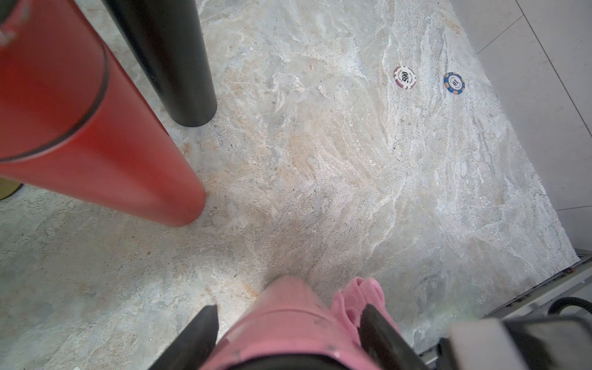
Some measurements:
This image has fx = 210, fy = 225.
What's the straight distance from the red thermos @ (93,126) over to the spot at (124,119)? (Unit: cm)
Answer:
1.5 cm
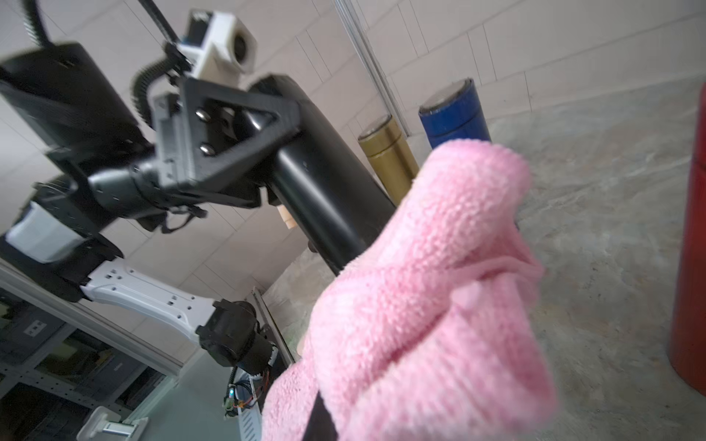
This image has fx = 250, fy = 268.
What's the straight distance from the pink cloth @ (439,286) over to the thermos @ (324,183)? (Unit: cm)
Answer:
11.4 cm
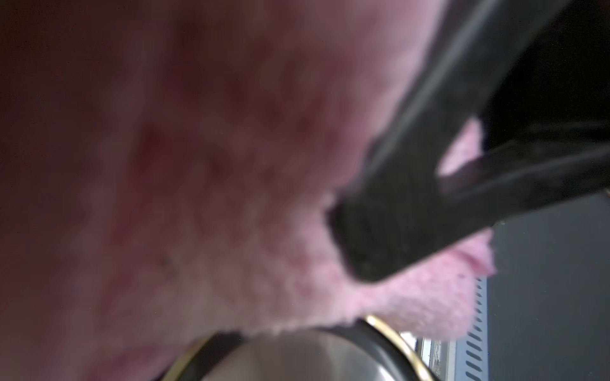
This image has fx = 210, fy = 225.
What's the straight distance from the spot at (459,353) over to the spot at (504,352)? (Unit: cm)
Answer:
6.4 cm
